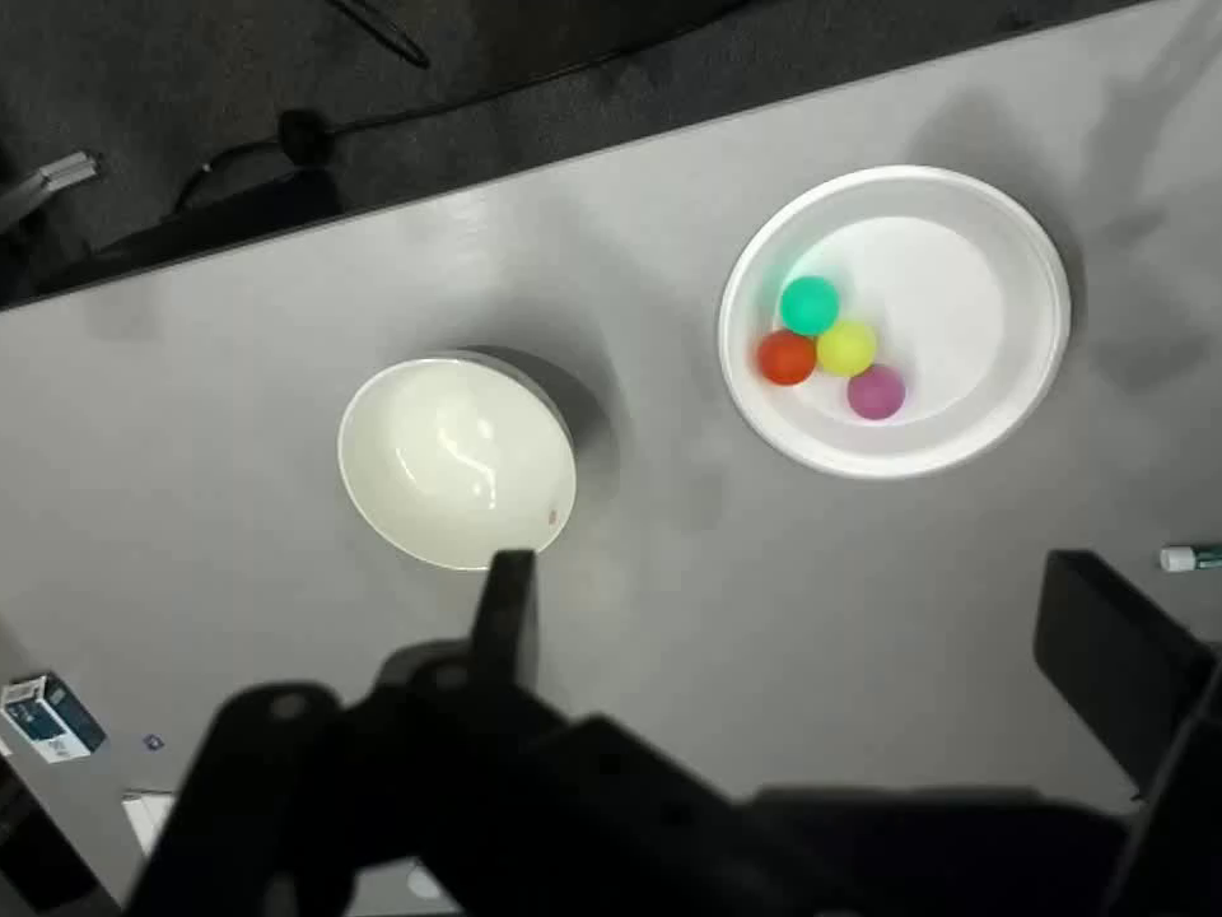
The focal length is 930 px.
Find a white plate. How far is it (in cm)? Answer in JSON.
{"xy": [931, 250], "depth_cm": 61.3}
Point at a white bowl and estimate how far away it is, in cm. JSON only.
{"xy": [455, 441], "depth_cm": 73.1}
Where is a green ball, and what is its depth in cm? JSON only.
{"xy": [811, 294], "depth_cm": 61.1}
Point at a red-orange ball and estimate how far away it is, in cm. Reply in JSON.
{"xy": [783, 348], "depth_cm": 62.9}
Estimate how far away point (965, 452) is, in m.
0.662
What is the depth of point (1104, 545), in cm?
70.8
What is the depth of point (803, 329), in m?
0.620
